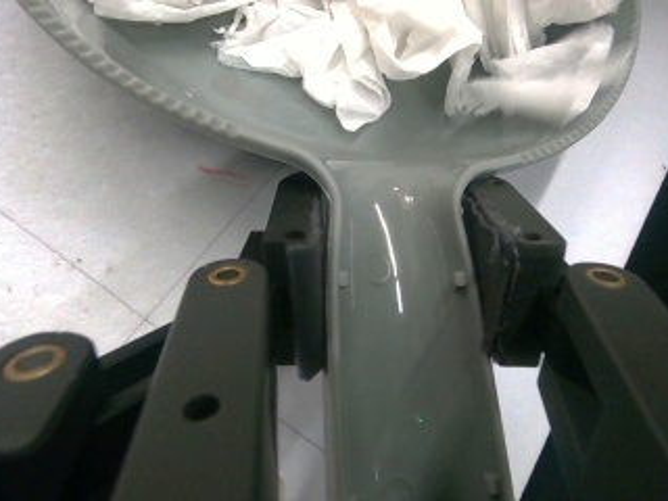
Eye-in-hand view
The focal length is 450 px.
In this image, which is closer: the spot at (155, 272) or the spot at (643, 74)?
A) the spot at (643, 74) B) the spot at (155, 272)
B
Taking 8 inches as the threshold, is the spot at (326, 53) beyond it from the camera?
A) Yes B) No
B
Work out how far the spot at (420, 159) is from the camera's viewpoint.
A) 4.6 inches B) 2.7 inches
A
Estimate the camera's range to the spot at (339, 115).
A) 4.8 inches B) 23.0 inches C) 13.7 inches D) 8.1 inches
A
